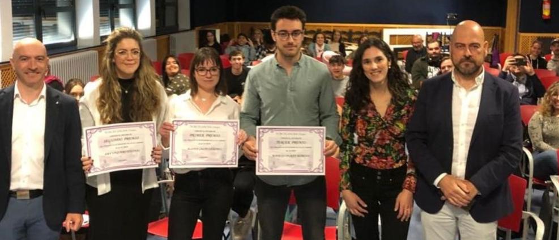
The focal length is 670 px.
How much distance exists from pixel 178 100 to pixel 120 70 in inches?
14.6

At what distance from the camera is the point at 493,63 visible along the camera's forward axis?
11.8m

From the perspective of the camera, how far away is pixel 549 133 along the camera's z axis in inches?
215

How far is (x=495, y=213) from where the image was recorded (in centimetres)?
304

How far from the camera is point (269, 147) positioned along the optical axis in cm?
323

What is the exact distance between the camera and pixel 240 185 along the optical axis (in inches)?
182

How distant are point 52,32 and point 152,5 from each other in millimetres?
3353

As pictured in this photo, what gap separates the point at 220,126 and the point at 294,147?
14.9 inches

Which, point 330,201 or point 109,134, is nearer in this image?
point 109,134

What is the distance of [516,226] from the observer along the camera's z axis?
375cm

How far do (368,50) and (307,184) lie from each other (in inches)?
27.6

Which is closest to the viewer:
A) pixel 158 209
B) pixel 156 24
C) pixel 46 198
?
pixel 46 198

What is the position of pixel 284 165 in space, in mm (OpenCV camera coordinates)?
(22, 217, 3221)

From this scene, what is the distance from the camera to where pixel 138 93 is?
3147 mm

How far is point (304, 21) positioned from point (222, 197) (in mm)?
944

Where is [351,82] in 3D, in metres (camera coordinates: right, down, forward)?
(0.34, -0.18, 3.19)

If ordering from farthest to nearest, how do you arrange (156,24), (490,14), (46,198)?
(490,14) > (156,24) > (46,198)

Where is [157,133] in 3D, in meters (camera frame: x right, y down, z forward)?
(-0.60, 0.06, 3.28)

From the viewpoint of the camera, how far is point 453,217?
3106 millimetres

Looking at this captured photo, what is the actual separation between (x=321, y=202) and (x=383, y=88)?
62 cm

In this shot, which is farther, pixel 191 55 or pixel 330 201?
pixel 191 55

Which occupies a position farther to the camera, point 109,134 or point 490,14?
point 490,14

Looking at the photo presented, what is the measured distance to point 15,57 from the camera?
2894 millimetres
